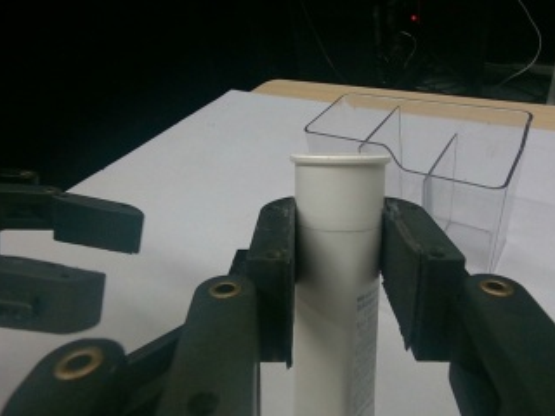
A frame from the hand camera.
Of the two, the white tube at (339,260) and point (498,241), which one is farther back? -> Point (498,241) lies farther out.
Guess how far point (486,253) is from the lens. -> Point (486,253) sits about 216 mm away.
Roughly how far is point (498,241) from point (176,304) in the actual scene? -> I'd say 232 mm.
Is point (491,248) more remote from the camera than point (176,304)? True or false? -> false
